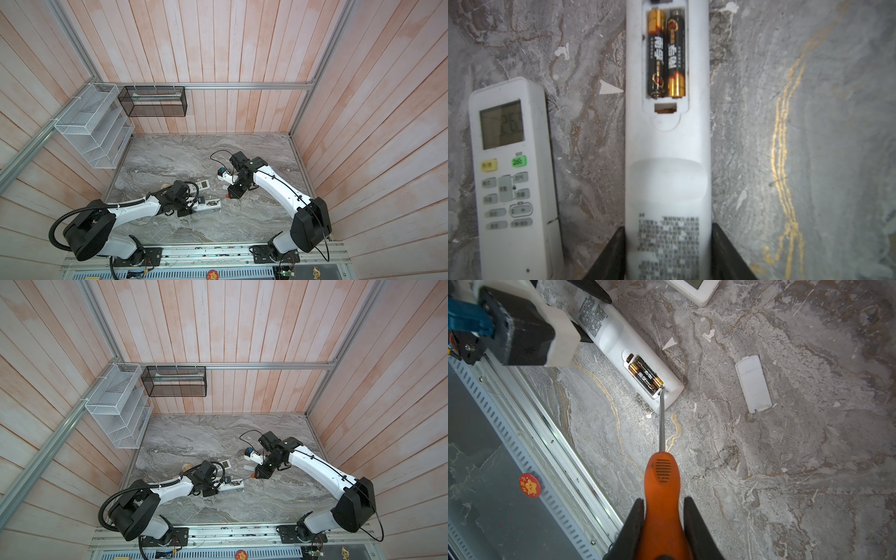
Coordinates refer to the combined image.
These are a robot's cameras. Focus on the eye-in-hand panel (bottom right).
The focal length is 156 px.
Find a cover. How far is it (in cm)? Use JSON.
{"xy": [753, 384], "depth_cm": 18.3}
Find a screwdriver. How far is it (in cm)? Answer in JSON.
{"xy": [661, 473], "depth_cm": 8.9}
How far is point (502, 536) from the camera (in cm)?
35.9
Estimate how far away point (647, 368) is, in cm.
19.2
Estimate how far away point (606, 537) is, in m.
0.285
